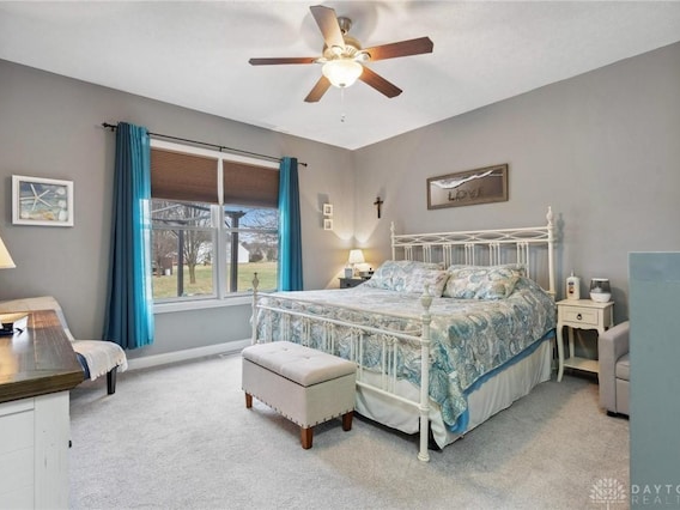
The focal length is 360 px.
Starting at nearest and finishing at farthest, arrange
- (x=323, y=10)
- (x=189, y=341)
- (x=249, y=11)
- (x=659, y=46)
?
(x=323, y=10) → (x=249, y=11) → (x=659, y=46) → (x=189, y=341)

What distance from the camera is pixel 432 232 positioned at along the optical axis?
4.67m

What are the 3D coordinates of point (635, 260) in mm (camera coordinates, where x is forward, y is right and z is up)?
(981, 795, -15)

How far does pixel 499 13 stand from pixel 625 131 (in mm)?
1689

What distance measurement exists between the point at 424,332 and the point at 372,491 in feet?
2.80

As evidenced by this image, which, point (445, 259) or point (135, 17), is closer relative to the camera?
point (135, 17)

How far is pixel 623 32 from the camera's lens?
279cm

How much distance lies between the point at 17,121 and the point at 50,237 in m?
1.03

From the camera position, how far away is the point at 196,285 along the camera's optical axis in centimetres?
437

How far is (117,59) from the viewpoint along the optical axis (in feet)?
10.2

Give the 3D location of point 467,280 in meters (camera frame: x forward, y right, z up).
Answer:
(3.46, 1.21, -0.25)

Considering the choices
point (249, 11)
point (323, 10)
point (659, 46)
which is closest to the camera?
point (323, 10)

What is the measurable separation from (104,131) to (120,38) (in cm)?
113

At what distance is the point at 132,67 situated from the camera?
3244mm

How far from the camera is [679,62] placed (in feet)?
9.70

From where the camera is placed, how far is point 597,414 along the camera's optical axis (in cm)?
267

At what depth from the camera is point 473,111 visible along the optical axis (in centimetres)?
425

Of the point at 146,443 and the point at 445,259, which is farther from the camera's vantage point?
the point at 445,259

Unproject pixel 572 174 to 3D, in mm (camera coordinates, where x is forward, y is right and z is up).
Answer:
(3531, 2259, 784)

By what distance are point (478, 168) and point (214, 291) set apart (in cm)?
347

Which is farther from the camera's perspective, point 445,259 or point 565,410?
point 445,259

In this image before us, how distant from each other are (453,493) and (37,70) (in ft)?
15.0

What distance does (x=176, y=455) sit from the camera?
2185mm
